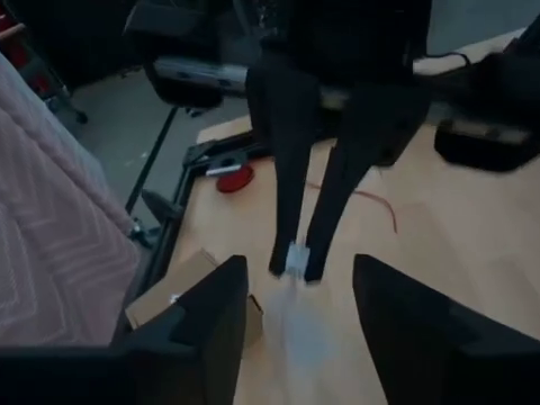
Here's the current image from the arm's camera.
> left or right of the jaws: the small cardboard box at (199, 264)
left
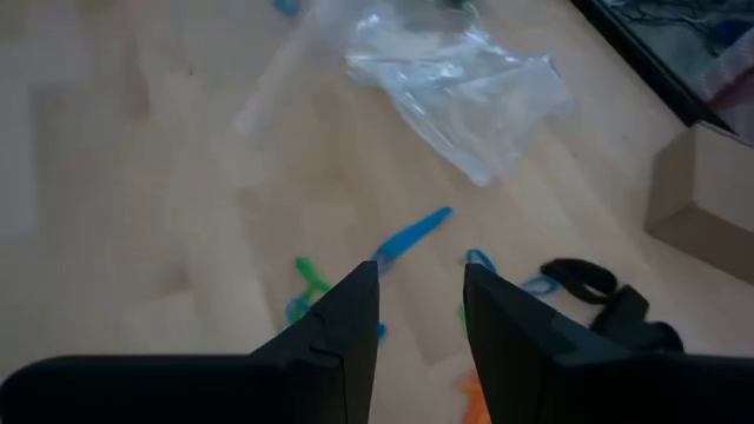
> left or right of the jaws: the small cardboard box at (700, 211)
right
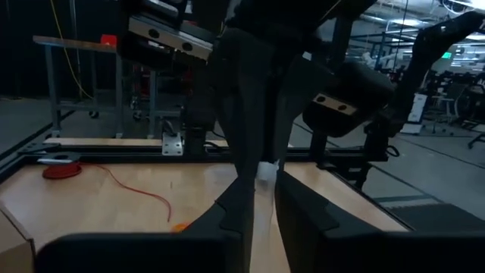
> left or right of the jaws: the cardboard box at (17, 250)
left
